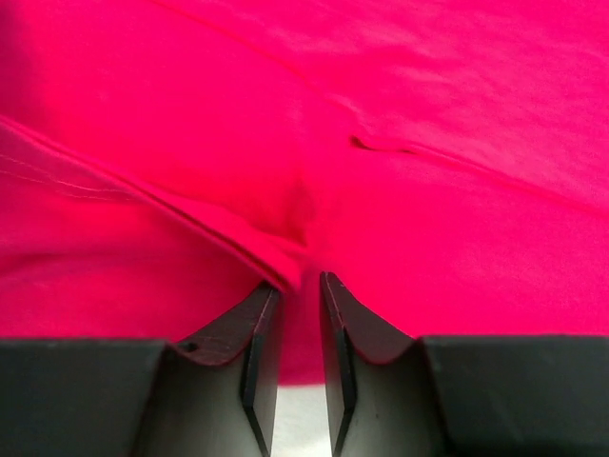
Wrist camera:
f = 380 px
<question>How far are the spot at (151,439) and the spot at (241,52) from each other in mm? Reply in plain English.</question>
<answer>Measured point to point, the spot at (151,439) and the spot at (241,52) are 147 mm apart.</answer>
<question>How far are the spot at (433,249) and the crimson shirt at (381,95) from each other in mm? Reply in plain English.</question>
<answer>Measured point to point, the spot at (433,249) and the crimson shirt at (381,95) are 71 mm apart.</answer>
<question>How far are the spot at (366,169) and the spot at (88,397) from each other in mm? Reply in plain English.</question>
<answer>Measured point to point, the spot at (366,169) and the spot at (88,397) are 137 mm apart.</answer>
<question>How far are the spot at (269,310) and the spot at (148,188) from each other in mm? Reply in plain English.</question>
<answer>Measured point to point, the spot at (269,310) and the spot at (148,188) are 72 mm apart.</answer>
